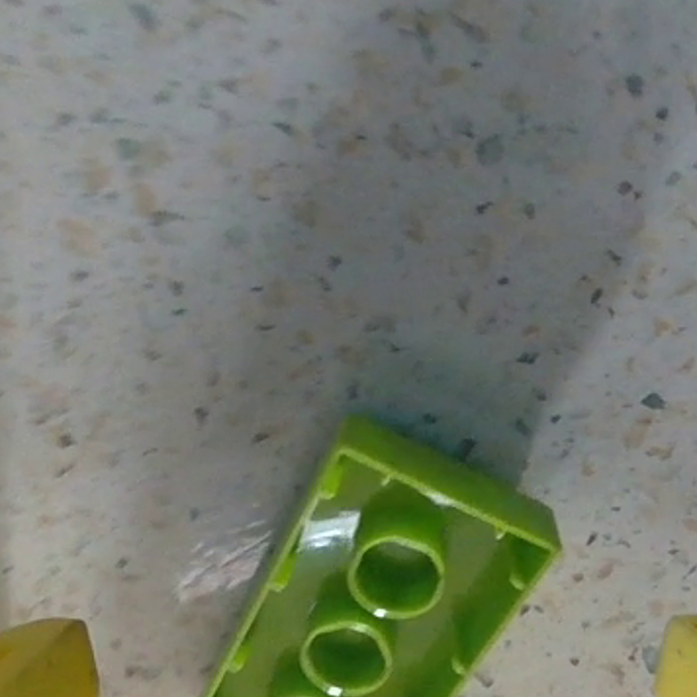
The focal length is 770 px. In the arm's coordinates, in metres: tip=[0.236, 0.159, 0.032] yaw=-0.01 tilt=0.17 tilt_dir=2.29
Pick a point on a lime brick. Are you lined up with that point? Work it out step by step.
Lime brick: pixel (372, 650)
Going straight down, the gripper lands at: (385, 603)
Offset right in the picture ~ -0.002 m
Offset up in the picture ~ -0.011 m
Picture right, in the arm's axes = (cos(yaw), sin(yaw)) = (cos(-0.01), sin(-0.01)) = (1.000, -0.010)
Picture up, in the arm's axes = (-sin(yaw), cos(yaw)) = (0.010, 1.000)
Move = offset right * picture right + offset up * picture up = -0.002 * (1.000, -0.010) + (-0.011) * (0.010, 1.000) = (-0.002, -0.011) m
Target = tip + move = (0.236, 0.159) + (-0.002, -0.011) = (0.234, 0.148) m
Length of the move = sqrt((-0.002)**2 + (-0.011)**2) = 0.011 m
Lined up (within 0.02 m)? 0.011 < 0.02, so yes
